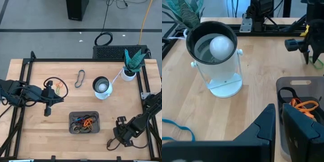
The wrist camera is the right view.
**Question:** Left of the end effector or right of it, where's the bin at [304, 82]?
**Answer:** Right.

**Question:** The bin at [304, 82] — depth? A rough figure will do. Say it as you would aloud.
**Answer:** Forty centimetres.

